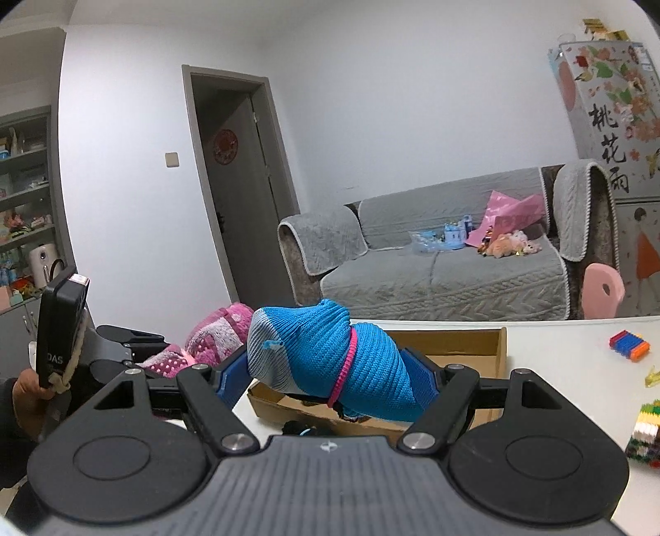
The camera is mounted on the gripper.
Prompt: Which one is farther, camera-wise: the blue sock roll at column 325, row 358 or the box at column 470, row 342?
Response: The box.

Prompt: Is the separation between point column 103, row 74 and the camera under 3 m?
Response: Yes.

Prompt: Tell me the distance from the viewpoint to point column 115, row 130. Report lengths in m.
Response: 1.21 m.

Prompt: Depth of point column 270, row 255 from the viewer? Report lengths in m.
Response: 2.56 m.

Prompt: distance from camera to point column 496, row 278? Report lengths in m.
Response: 1.04 m.

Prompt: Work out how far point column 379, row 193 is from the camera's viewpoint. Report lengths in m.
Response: 1.99 m.

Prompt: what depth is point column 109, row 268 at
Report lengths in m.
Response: 1.26 m.

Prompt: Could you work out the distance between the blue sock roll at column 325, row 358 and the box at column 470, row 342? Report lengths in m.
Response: 0.39 m.

